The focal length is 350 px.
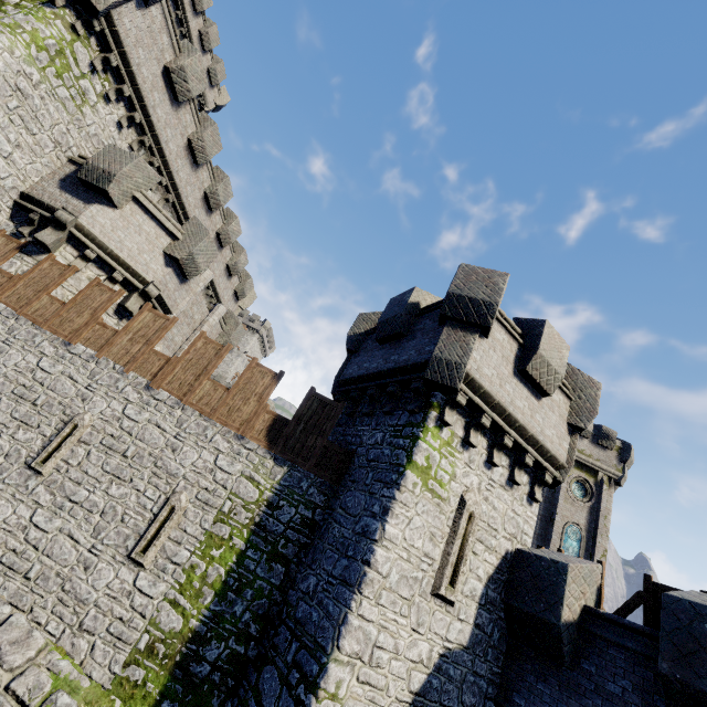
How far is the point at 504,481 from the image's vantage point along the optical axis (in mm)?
9516

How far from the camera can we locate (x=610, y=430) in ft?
104

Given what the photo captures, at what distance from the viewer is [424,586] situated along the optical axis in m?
7.53

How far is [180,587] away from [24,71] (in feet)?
51.6

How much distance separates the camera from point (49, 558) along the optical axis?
812 cm

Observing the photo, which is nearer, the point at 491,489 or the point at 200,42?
the point at 491,489

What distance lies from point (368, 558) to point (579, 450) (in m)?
31.0

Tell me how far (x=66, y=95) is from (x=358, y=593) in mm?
17768

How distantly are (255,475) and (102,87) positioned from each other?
15.3 meters

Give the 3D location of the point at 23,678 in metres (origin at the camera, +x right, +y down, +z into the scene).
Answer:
(-6.53, 6.44, 7.00)

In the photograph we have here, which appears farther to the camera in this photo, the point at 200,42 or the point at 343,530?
the point at 200,42

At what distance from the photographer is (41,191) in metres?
12.5

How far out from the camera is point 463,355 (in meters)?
8.76

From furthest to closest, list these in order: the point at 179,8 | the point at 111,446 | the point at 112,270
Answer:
1. the point at 179,8
2. the point at 112,270
3. the point at 111,446

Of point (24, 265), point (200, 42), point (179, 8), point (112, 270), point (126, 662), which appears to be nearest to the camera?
point (126, 662)

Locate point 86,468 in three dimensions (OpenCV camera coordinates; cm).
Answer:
(-683, 295, 905)

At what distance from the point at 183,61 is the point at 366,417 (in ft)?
54.2

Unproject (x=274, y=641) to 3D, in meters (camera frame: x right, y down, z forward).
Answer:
(-1.69, 6.16, 7.57)

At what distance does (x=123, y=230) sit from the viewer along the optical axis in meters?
13.1

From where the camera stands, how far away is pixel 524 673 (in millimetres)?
7930

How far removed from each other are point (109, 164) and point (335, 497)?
13.7m

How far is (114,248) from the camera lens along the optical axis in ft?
42.4

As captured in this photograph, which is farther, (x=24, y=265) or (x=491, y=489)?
(x=24, y=265)
